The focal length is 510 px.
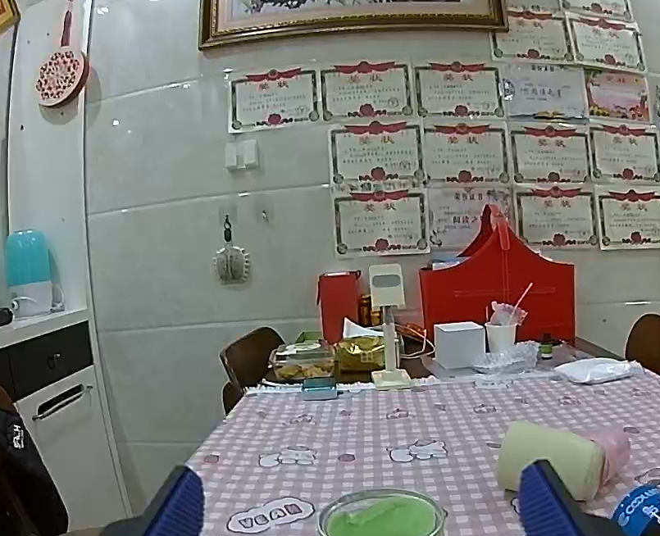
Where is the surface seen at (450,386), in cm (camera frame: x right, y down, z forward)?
(23.2, 22.6, 93.8)

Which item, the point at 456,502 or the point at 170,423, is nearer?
the point at 456,502

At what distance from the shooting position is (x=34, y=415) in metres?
1.207

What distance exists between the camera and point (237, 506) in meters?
0.517

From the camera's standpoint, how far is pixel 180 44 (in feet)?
5.040

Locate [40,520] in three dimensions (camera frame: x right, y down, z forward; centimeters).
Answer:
(-70.0, 56.6, 94.4)

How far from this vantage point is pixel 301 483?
0.571 meters

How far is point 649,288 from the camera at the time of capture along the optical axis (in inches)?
56.26

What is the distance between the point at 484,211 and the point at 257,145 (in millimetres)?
713

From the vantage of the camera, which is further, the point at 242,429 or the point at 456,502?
the point at 242,429

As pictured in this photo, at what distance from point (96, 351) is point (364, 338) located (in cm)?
99.9

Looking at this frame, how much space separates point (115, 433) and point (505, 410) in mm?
1383

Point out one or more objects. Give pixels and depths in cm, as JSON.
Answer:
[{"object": "pink checked table", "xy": [355, 447], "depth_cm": 67.4}]

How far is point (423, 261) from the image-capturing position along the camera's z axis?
1.494 m

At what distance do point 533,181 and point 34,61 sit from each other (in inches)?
70.66

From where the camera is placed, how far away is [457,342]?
1075 millimetres

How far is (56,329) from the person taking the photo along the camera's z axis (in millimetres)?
1394

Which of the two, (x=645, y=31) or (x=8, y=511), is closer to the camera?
(x=8, y=511)
